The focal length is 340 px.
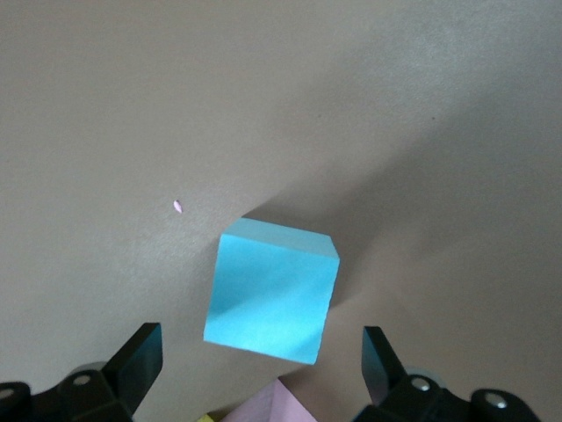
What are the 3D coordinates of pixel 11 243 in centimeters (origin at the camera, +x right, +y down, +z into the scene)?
(-19.5, 2.1, 24.1)

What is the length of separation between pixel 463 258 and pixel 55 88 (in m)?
0.293

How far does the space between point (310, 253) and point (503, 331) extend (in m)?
0.161

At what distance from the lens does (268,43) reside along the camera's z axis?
0.212m

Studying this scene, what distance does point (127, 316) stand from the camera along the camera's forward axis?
0.244m

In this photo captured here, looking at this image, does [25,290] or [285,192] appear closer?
[285,192]

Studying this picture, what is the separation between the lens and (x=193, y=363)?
0.247 meters

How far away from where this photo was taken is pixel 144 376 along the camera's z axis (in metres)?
0.133

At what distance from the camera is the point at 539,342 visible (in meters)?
0.230

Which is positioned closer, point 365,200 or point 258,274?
point 258,274

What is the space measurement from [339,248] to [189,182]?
11.0cm

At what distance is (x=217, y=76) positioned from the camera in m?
0.217

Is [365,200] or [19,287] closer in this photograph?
[365,200]

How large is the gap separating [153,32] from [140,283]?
6.61 inches

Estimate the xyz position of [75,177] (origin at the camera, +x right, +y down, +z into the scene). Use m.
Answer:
(-0.143, -0.026, 0.232)

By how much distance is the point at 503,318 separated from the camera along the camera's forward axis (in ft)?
0.750

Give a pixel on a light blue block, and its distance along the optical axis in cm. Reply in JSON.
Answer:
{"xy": [271, 294], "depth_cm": 17.3}

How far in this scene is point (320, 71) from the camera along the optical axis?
21.3cm
